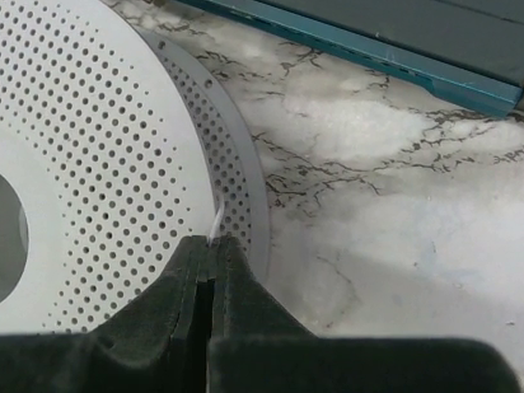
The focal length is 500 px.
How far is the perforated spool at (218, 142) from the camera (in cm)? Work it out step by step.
Real size ≈ 10.4 cm
Edge pixels: (181, 47), (268, 266)
Apparent size = √((268 - 181)² + (266 - 47)²) = 236 px
Distance = focal length · real size / apparent size = 500 · 10.4 / 236 = 22.0 cm
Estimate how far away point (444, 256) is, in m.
0.184
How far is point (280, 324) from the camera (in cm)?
8.1
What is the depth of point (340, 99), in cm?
19.9
